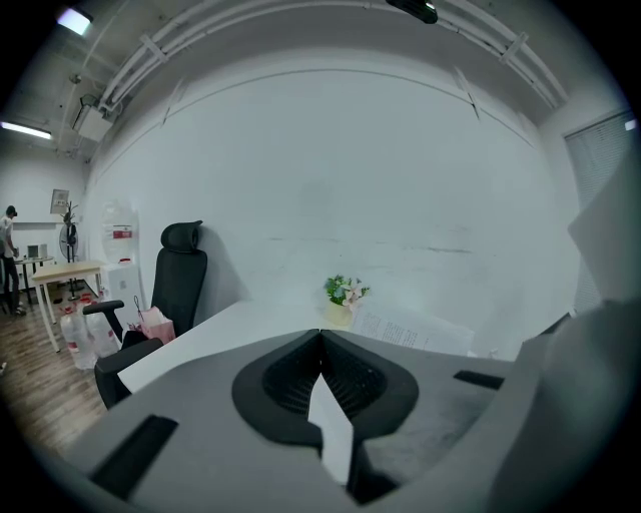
<question>Quick one: depth of point (317, 214), in mm?</question>
<answer>655 millimetres</answer>
<question>Quick one: depth of point (441, 232), in mm?</question>
<answer>604 millimetres</answer>
<question>Quick one: depth of point (433, 209), in mm?</question>
<answer>601 millimetres</answer>
<question>Quick one: depth of point (303, 192), in mm?</question>
<answer>654 millimetres</answer>
